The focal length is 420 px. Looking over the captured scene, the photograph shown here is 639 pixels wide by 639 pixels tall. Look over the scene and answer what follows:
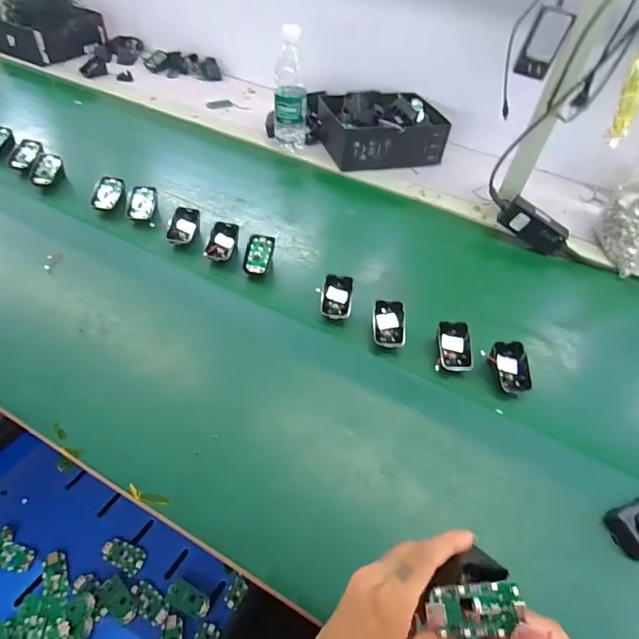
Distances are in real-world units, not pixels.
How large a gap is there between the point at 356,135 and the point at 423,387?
0.543 m

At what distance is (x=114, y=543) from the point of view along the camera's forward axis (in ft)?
2.018

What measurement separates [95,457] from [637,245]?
2.921ft

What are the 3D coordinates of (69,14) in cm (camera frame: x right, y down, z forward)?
(-68.7, -83.8, 114.1)

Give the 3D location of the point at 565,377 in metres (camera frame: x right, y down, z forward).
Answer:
(0.413, 0.097, 0.697)

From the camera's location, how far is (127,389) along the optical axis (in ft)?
1.758

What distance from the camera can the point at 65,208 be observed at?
759 mm

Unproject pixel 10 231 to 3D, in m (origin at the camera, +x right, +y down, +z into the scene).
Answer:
(-0.525, -0.149, 0.703)

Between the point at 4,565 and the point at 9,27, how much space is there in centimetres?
129.1

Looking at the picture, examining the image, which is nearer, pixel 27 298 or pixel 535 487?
pixel 535 487

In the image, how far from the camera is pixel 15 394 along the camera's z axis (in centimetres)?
50.8

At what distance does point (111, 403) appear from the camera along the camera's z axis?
52.3 cm

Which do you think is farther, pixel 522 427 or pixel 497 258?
pixel 497 258

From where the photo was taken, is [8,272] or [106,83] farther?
[106,83]

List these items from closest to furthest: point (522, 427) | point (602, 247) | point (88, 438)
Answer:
point (88, 438), point (522, 427), point (602, 247)

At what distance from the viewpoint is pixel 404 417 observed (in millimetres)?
522

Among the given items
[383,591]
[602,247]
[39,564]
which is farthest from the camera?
[602,247]

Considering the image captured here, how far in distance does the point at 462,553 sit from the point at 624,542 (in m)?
0.270

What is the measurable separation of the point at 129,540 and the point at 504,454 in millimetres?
548

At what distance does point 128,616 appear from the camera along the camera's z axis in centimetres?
56.2

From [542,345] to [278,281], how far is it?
48.5 centimetres

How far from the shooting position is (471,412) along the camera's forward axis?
54.0 cm

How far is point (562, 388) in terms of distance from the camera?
700mm
